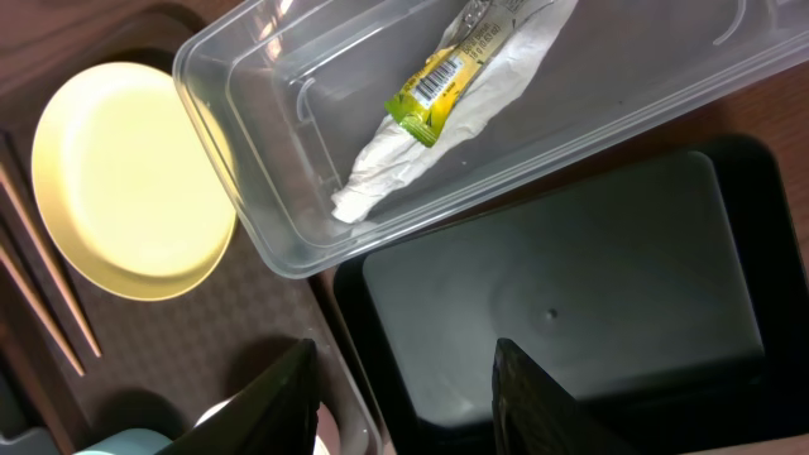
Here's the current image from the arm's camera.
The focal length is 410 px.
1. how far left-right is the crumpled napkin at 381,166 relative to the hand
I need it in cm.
1.4 centimetres left
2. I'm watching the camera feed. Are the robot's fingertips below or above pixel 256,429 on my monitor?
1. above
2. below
1
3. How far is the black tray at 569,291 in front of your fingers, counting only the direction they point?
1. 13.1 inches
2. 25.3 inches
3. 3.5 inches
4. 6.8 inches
4
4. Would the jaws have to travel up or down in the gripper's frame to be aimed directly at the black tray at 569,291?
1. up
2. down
2
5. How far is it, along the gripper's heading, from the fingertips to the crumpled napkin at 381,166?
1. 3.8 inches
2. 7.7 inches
2
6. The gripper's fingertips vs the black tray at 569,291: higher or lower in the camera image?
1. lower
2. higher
1
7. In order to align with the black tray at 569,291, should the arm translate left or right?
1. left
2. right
2
